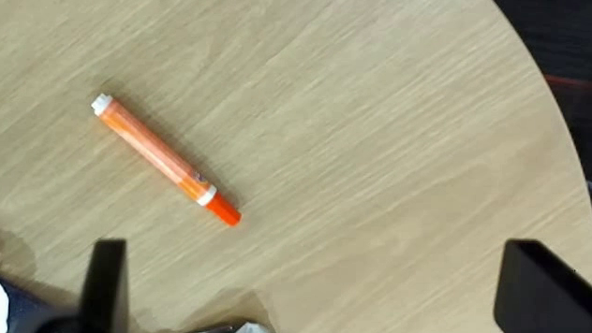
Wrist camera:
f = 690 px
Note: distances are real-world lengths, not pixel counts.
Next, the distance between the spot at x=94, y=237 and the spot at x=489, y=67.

299 millimeters

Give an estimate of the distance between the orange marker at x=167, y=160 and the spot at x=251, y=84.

77 millimeters

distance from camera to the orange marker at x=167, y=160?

461 millimeters

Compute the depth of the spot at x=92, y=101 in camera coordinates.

454 millimeters

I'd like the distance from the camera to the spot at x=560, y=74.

1392 millimeters

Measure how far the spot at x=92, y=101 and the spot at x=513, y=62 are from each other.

286 millimeters

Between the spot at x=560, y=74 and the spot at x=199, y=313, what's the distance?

1071 millimeters

